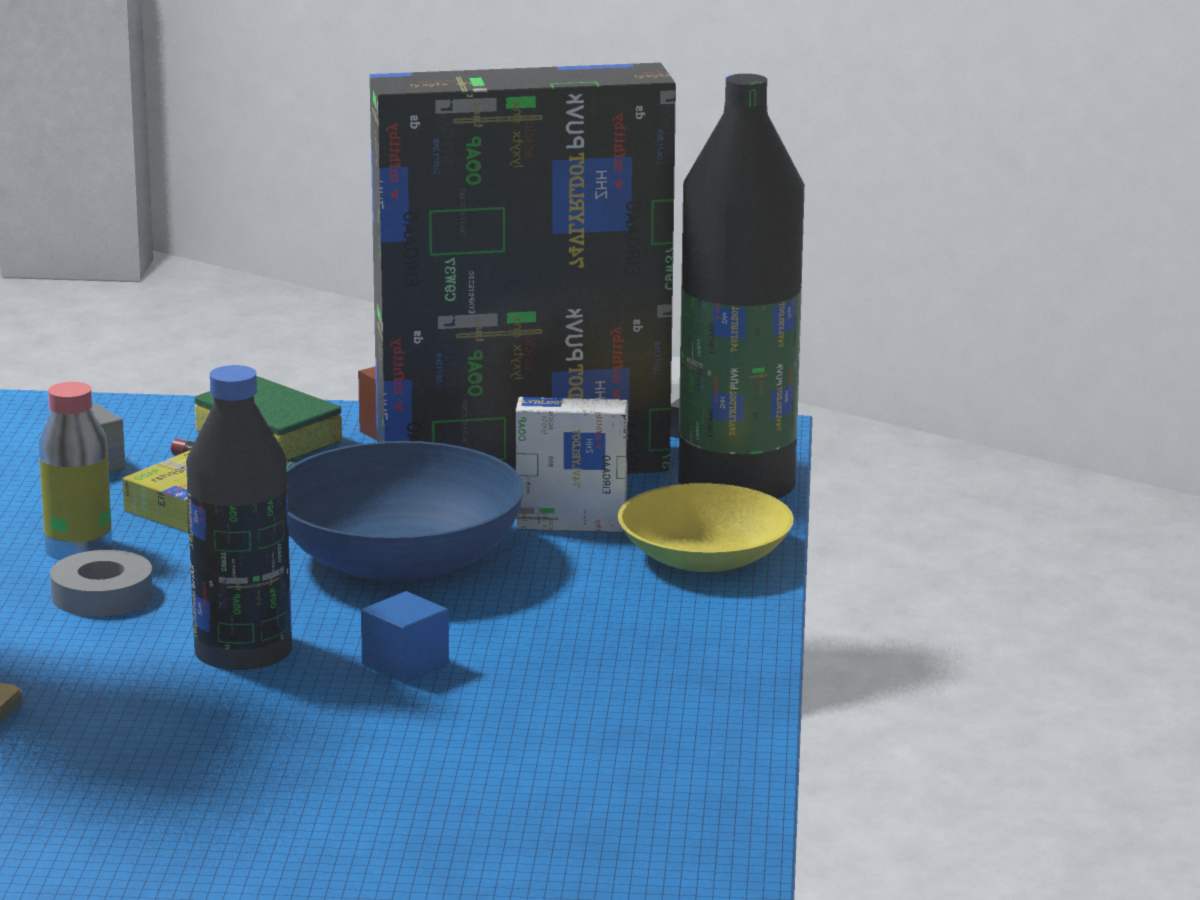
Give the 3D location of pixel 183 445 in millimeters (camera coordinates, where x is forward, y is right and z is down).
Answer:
(2500, -316, -3)

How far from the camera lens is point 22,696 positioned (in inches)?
83.74

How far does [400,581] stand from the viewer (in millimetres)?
2298

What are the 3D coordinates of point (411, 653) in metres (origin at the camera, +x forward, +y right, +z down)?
(2.145, -0.123, 0.132)

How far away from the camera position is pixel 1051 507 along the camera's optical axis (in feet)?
15.28

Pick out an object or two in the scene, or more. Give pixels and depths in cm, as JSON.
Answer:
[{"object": "bottle", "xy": [741, 301], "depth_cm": 237.0}, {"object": "bowl", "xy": [401, 506], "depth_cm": 238.7}]

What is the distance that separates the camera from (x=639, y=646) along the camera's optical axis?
7.226ft

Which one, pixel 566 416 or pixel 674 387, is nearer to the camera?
pixel 566 416

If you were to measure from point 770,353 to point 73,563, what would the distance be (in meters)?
0.52

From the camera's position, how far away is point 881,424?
494.9 cm

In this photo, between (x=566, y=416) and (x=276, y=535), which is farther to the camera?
(x=566, y=416)

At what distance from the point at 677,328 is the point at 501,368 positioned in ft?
8.83

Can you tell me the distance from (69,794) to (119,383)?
3129 millimetres

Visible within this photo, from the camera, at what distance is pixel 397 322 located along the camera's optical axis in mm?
2406

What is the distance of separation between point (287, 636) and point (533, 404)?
28.6 centimetres

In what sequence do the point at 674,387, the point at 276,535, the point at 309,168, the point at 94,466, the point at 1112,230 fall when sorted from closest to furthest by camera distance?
1. the point at 276,535
2. the point at 94,466
3. the point at 674,387
4. the point at 1112,230
5. the point at 309,168

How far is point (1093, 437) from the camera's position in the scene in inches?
187.53

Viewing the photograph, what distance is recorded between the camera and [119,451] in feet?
8.13
